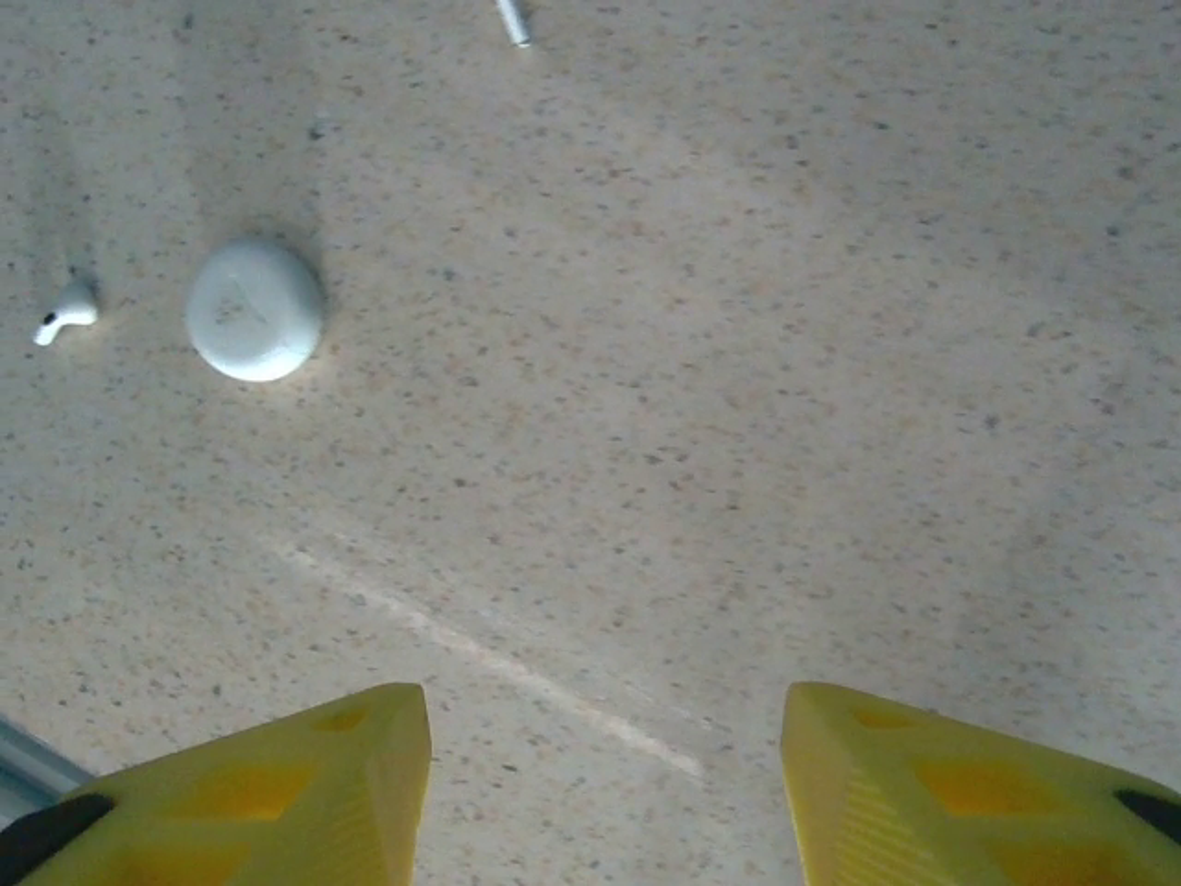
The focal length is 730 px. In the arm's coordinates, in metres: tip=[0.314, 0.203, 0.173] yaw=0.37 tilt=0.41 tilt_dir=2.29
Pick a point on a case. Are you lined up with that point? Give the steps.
Case: pixel (255, 307)
Spot straight below the gripper: (669, 515)
Offset right in the image ~ -0.141 m
Offset up in the image ~ 0.074 m
Image right, in the arm's axes = (cos(yaw), sin(yaw)) = (cos(0.37), sin(0.37)) = (0.932, 0.362)
Image up, in the arm's axes = (-sin(yaw), cos(yaw)) = (-0.362, 0.932)
Move = offset right * image right + offset up * image up = -0.141 * (0.932, 0.362) + 0.074 * (-0.362, 0.932) = (-0.158, 0.018) m
Goal = tip + move = (0.314, 0.203) + (-0.158, 0.018) = (0.156, 0.221) m
Distance to move = sqrt((-0.158)**2 + 0.018**2) = 0.159 m
Lined up (within 0.02 m)? 0.159 >= 0.02, so no
